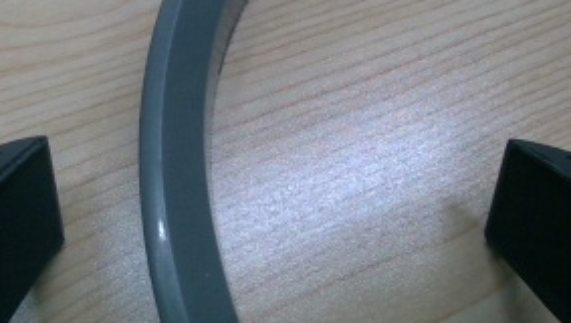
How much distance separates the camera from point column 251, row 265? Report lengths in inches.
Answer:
~3.7 in
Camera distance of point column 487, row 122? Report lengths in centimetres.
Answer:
~11.3 cm
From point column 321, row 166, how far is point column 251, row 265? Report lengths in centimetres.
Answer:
~2.8 cm
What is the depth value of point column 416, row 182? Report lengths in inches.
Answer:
~4.1 in
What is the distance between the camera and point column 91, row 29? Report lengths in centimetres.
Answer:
~11.3 cm
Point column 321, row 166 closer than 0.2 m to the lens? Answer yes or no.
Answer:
yes
